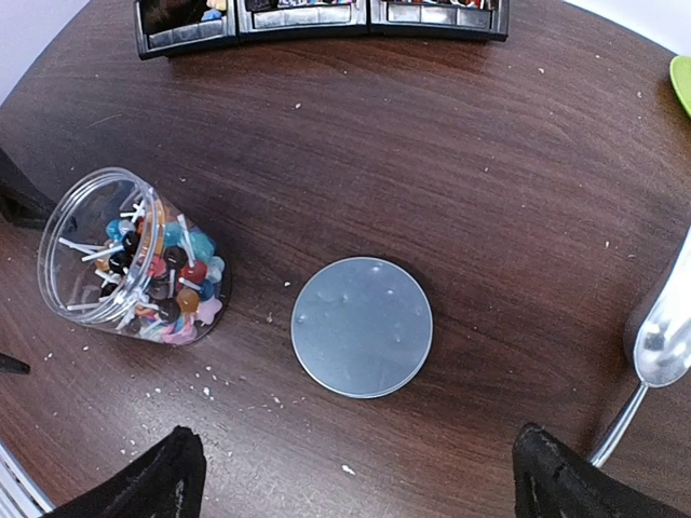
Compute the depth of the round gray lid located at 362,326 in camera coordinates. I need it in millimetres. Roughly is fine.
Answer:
211
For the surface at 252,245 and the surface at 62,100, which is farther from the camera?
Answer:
surface at 62,100
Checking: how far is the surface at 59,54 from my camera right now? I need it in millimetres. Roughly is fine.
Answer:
402
